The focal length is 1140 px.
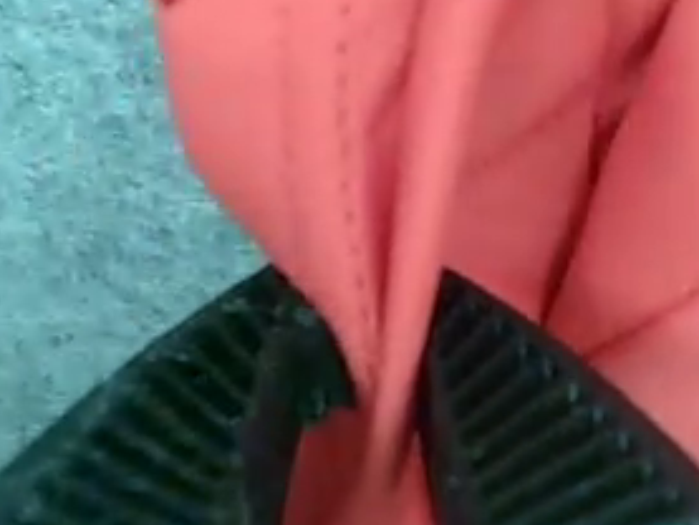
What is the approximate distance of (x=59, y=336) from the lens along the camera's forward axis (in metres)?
0.183

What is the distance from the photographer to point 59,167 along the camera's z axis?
16.6 centimetres

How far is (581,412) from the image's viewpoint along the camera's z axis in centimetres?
10.3

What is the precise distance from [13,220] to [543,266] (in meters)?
0.078

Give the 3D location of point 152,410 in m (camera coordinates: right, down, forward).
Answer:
(-0.017, 0.013, 0.105)

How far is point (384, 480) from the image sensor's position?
133 mm

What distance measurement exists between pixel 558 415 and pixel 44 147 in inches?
3.58

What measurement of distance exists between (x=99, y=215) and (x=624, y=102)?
78 mm

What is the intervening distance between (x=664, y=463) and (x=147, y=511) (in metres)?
0.042

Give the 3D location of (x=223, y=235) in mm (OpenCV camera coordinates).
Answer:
(-18, -4, 169)

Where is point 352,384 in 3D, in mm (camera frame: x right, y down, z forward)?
(0, 13, 127)

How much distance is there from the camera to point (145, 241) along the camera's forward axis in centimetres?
17.1

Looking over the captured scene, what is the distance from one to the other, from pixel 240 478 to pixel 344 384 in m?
0.030

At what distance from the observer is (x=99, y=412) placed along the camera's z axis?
105 mm

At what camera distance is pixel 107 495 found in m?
0.096

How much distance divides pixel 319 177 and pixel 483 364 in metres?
0.026

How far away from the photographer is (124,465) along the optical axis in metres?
0.100

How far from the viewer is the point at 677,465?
0.315ft
